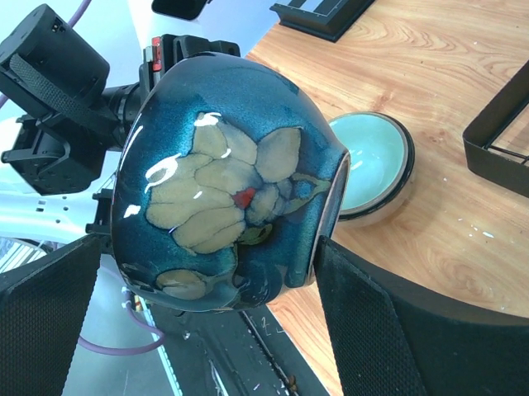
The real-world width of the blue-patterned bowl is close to 3 inches.
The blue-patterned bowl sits 5 inches from the camera.
